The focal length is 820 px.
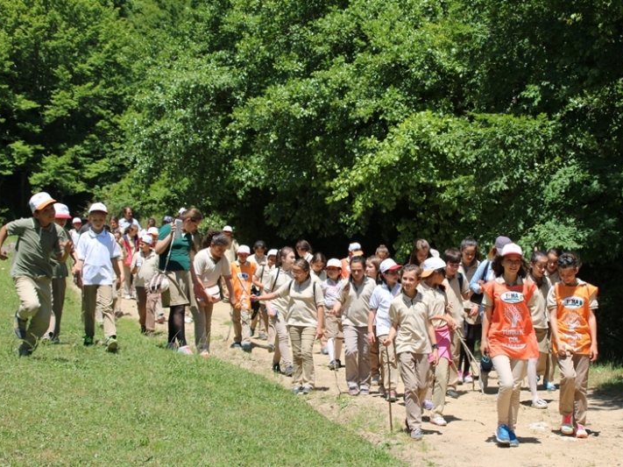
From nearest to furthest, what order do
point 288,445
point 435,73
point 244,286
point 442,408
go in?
point 288,445 < point 442,408 < point 244,286 < point 435,73

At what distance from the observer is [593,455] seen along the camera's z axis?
26.4 ft

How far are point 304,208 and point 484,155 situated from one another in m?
10.2

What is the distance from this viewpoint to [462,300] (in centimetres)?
1095

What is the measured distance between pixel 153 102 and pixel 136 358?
16.9 m

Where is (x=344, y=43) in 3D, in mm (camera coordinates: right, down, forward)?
(860, -4911, 21269)

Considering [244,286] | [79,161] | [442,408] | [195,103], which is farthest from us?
[79,161]

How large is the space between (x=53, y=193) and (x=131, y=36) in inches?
385

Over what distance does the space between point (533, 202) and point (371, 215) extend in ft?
33.9

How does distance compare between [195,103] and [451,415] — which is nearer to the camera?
[451,415]

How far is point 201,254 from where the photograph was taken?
38.4 feet

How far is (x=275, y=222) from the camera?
80.2 ft

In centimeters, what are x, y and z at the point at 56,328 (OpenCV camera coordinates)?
(-335, 124, 1088)

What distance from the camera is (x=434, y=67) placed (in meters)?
18.5

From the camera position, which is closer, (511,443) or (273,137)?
(511,443)

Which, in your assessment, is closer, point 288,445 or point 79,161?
point 288,445

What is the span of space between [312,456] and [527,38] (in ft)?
30.1

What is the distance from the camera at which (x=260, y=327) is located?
16.9 meters

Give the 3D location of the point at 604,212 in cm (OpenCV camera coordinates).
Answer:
(446, -32, 1249)

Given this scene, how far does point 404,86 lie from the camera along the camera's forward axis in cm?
1882

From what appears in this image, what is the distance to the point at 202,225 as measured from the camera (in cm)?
2864

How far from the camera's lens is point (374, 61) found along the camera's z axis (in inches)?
743

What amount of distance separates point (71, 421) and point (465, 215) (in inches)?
459
